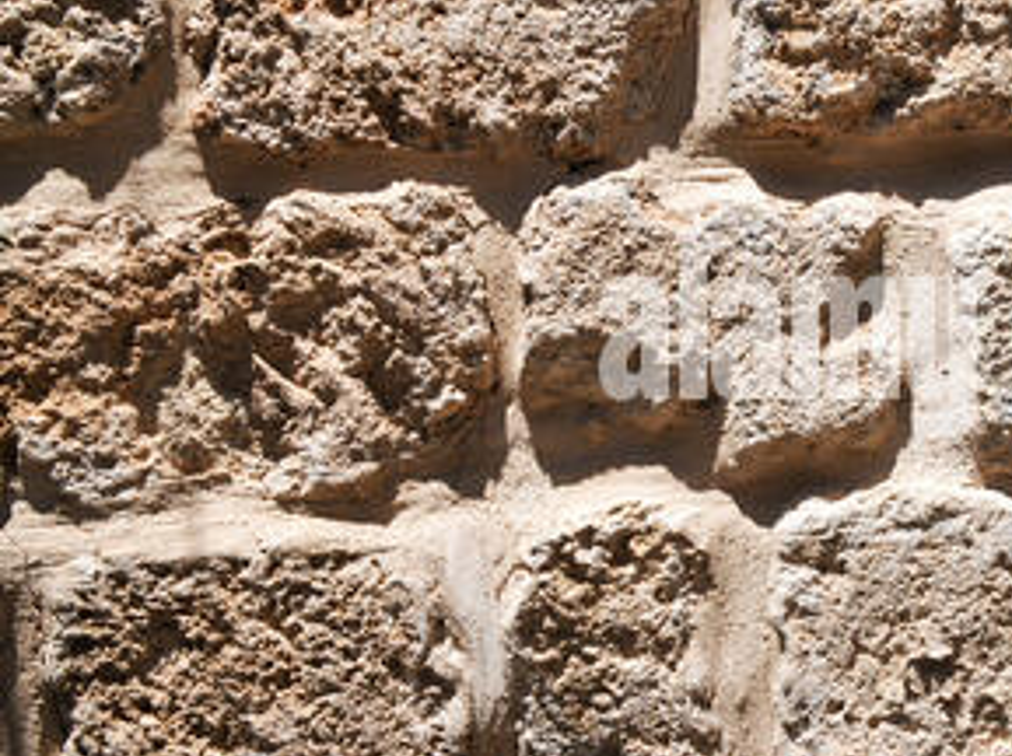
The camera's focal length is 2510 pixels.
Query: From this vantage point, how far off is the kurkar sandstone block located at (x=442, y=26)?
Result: 6.8 feet.
